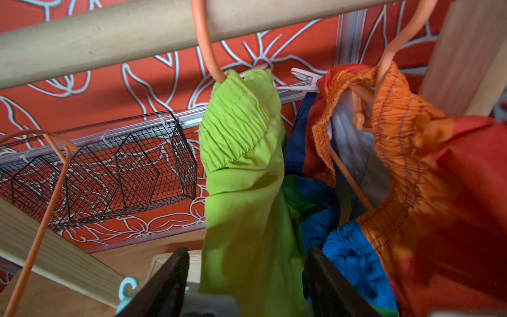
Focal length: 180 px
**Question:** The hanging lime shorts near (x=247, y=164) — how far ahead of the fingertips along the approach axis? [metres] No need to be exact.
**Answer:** 0.05 metres

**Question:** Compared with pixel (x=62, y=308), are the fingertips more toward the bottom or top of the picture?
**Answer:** top

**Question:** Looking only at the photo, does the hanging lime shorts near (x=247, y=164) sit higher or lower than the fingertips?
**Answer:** higher

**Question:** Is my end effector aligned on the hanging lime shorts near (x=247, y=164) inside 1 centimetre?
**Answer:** nope

